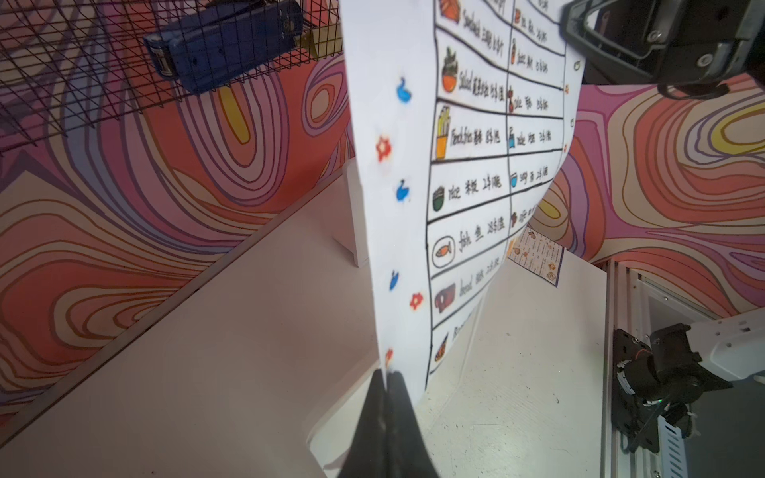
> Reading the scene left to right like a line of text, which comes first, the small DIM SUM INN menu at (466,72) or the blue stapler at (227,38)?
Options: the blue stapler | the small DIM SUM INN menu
the blue stapler
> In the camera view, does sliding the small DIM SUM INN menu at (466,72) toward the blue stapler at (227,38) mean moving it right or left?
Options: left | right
left
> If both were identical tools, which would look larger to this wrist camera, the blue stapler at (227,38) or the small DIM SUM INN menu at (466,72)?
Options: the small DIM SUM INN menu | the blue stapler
the small DIM SUM INN menu
